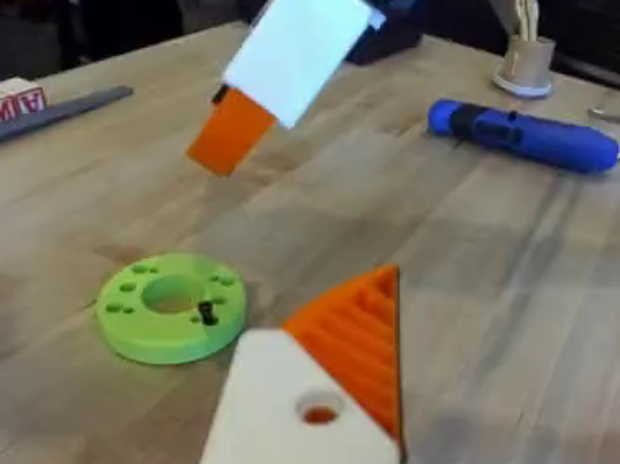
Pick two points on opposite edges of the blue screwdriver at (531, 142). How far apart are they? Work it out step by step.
Actual size ≈ 4.4 cm
Edges: (528, 158), (537, 116)
Apparent size = √((537 - 528)² + (158 - 116)²) = 43 px
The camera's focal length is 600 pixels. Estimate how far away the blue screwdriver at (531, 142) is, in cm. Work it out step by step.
Depth = focal length · actual size / apparent size = 600 · 4.4 / 43 = 61.4 cm
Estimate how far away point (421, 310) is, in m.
0.431
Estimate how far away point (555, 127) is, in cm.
62.9
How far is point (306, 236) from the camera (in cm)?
48.4
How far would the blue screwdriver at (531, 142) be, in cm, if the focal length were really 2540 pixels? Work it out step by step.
Depth = focal length · actual size / apparent size = 2540 · 4.4 / 43 = 259.9 cm
